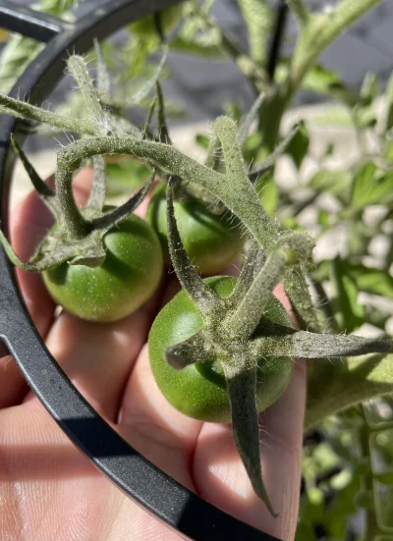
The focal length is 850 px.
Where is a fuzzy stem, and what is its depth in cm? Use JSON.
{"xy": [207, 180], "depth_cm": 15.7}
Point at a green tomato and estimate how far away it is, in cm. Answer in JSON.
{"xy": [208, 377], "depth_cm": 16.9}
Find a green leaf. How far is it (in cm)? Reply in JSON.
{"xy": [346, 297], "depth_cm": 21.4}
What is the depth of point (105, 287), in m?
0.191
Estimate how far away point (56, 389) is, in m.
0.166
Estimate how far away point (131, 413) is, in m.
0.215
